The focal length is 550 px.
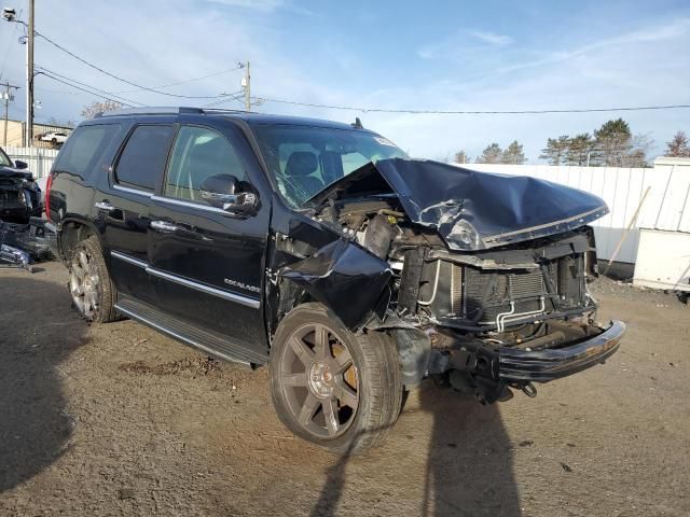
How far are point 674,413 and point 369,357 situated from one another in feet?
8.67

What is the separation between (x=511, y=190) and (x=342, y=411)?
1698 mm

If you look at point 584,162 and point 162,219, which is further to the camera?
point 584,162

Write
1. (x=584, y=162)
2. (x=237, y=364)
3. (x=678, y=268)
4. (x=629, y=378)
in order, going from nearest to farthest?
(x=237, y=364) < (x=629, y=378) < (x=678, y=268) < (x=584, y=162)

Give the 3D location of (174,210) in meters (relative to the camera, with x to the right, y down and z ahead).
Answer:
(-1.27, -0.36, 4.09)

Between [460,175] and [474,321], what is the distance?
92 centimetres

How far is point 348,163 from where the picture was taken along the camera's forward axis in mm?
4289

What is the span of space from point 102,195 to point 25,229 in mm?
4982

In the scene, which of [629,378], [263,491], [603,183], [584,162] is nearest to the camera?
[263,491]

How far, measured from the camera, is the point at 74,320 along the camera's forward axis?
573 cm

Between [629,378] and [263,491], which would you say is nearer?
[263,491]

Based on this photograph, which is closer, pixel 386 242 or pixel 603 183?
pixel 386 242

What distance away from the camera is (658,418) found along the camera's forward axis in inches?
156

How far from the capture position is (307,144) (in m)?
4.14

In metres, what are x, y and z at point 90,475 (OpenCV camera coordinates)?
(-1.37, 1.17, 2.95)

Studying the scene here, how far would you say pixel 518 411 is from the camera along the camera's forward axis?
4.00m

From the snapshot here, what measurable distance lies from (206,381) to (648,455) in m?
3.11

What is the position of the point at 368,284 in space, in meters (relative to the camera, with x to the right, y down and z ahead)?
(0.12, 0.14, 2.82)

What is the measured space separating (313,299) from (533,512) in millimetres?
1627

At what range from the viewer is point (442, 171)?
3395 millimetres

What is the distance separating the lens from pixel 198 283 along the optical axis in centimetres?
393

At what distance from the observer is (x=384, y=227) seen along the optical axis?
3188 millimetres

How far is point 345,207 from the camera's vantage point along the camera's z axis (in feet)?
11.1
